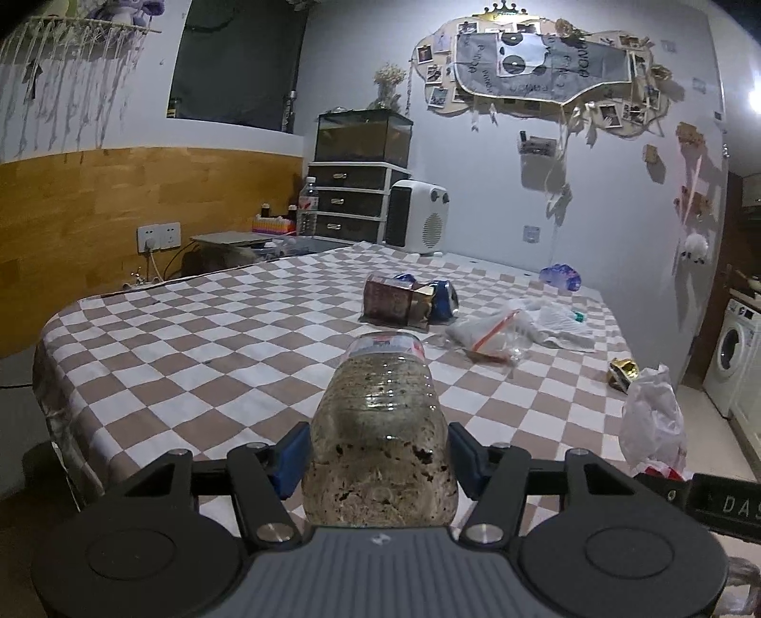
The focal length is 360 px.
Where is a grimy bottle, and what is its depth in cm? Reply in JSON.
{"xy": [382, 428], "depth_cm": 11.8}
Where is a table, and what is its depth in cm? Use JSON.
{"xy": [190, 341], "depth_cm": 36.4}
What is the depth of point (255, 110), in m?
1.204
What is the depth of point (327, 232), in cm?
123.2
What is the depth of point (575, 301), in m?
0.762
